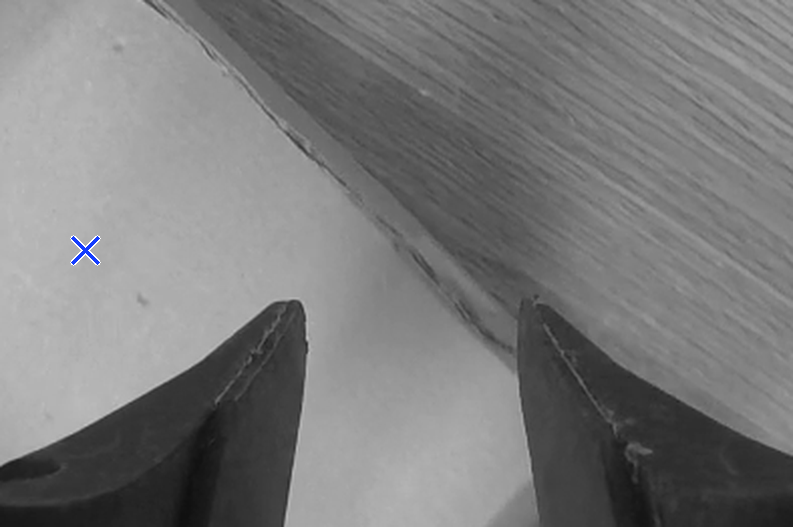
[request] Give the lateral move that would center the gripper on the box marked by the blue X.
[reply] The side-to-side move that centers the gripper on the box marked by the blue X is 3.5 inches left.
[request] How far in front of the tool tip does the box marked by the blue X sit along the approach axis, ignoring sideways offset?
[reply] Projected onto the approach axis, the distance from the fingertips to the box marked by the blue X comes to 2.1 inches.
